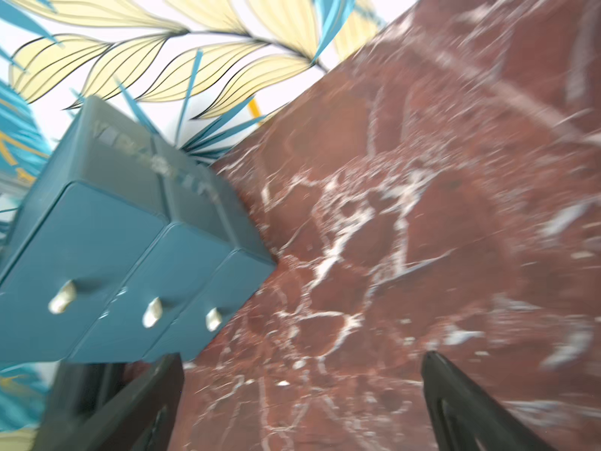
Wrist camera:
Is it more than 80 centimeters from the camera to the surface at 295,140? Answer: no
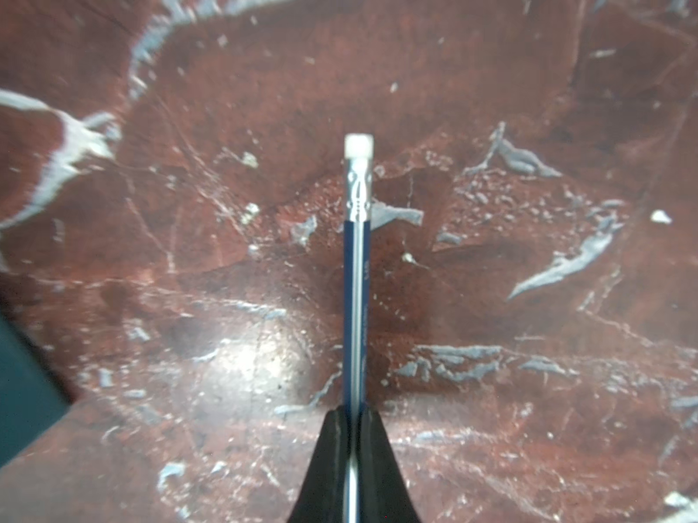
Is it more than 23 centimeters from the camera to the surface at 159,272? Answer: no
